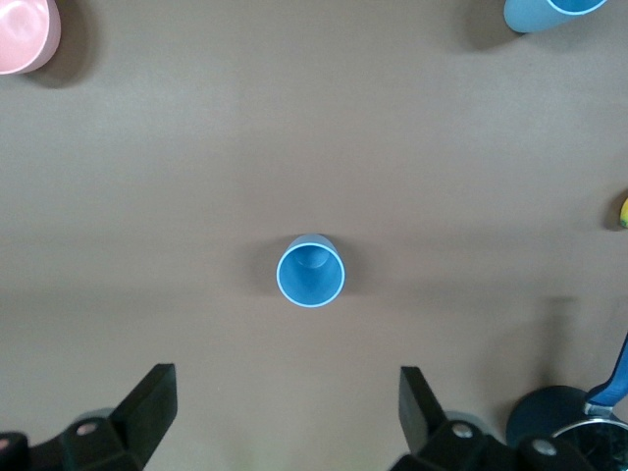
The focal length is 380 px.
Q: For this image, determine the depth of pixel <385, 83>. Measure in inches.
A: It's about 19.2 inches away.
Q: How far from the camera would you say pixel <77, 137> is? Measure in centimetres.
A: Roughly 50.5 centimetres from the viewpoint.
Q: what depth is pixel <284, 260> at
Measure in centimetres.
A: Roughly 45.5 centimetres.
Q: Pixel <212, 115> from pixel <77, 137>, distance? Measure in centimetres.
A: Best guess: 18.7 centimetres.
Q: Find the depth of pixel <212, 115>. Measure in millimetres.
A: Pixel <212, 115> sits about 497 millimetres away.
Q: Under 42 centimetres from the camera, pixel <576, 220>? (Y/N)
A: N.
